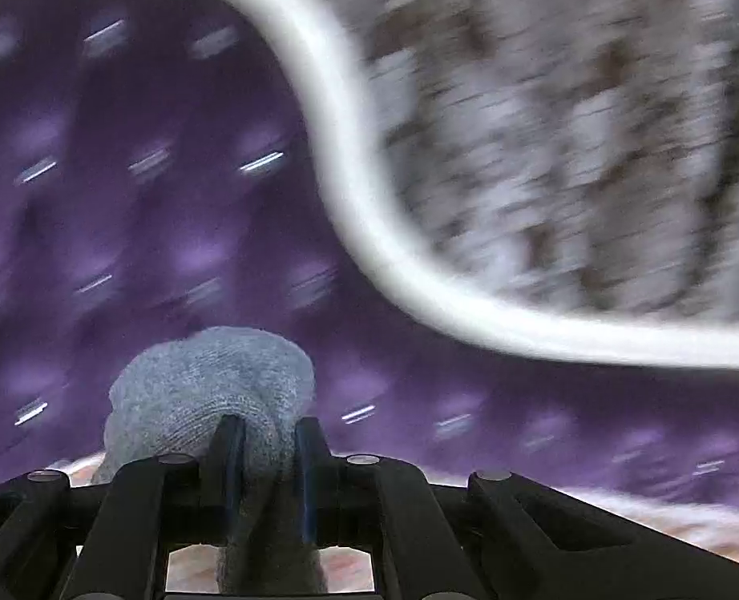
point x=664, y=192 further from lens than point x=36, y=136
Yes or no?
Yes
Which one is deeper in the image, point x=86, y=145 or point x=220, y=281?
point x=220, y=281
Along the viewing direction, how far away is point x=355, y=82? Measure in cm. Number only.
51.6
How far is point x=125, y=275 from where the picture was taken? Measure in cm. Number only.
46.9
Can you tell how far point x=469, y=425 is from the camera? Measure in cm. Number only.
54.1
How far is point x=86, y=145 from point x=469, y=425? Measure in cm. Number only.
41.2
